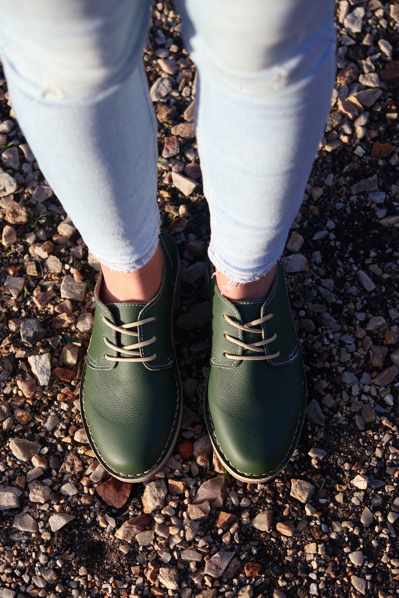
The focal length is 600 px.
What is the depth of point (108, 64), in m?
0.38
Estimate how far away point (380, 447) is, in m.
0.63
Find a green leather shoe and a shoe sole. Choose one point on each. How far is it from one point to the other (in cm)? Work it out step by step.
Green leather shoe: pixel (134, 380), depth ≈ 59.5 cm
Shoe sole: pixel (179, 408), depth ≈ 62.1 cm
Difference across the image ≈ 5.5 cm
Depth difference = 62.1 − 59.5 = 2.6 cm
Total distance = √(difference across the image² + depth difference²) = √(5.5² + 2.6²) = 6.1 cm
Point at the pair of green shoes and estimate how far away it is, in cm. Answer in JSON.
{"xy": [231, 389], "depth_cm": 60.2}
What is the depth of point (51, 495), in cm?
62.1
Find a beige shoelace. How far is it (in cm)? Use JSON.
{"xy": [252, 345], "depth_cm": 59.8}
